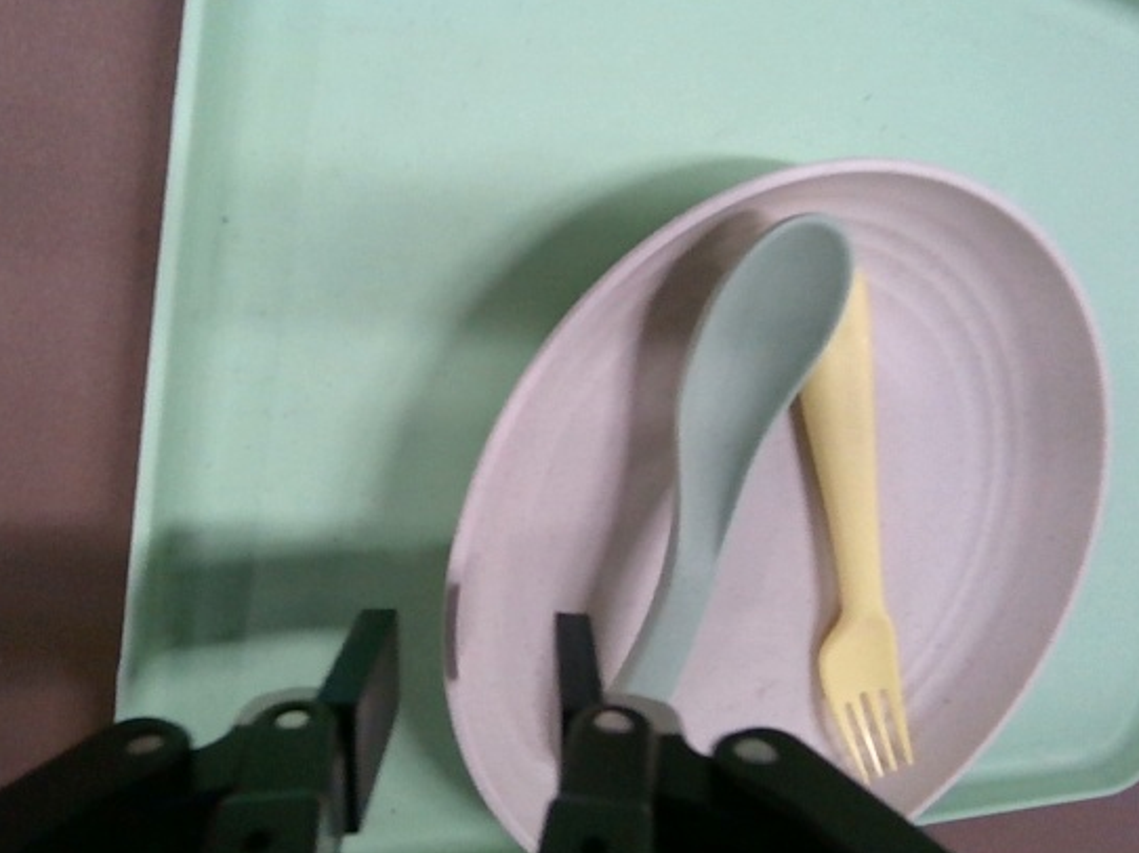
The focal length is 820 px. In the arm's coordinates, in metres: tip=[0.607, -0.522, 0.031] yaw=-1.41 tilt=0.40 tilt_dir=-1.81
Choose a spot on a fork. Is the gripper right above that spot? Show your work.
Fork: at (850, 503)
Spot straight below the gripper: (468, 679)
Gap right in the image: about 0.114 m
Gap up in the image: about 0.014 m
Image right, in the arm's axes = (cos(yaw), sin(yaw)) = (cos(-1.41), sin(-1.41)) = (0.160, -0.987)
Image up, in the arm's axes = (-sin(yaw), cos(yaw)) = (0.987, 0.160)
Move = gap right * image right + gap up * image up = 0.114 * (0.160, -0.987) + 0.014 * (0.987, 0.160) = (0.032, -0.110) m
Target = tip + move = (0.607, -0.522) + (0.032, -0.110) = (0.639, -0.632) m
Distance to move = sqrt(0.032^2 + (-0.110)^2) = 0.115 m
Lined up (within 0.02 m)? 0.115 >= 0.02, so no
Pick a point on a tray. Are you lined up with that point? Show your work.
Tray: at (394, 120)
Spot straight below the gripper: (468, 679)
Gap right in the image: about -0.004 m
Gap up in the image: about 0.112 m
Image right, in the arm's axes = (cos(yaw), sin(yaw)) = (cos(-1.41), sin(-1.41)) = (0.160, -0.987)
Image up, in the arm's axes = (-sin(yaw), cos(yaw)) = (0.987, 0.160)
Move = gap right * image right + gap up * image up = -0.004 * (0.160, -0.987) + 0.112 * (0.987, 0.160) = (0.110, 0.022) m
Target = tip + move = (0.607, -0.522) + (0.110, 0.022) = (0.717, -0.500) m
Distance to move = sqrt(0.110^2 + 0.022^2) = 0.112 m
Lined up (within 0.02 m)? 0.112 >= 0.02, so no
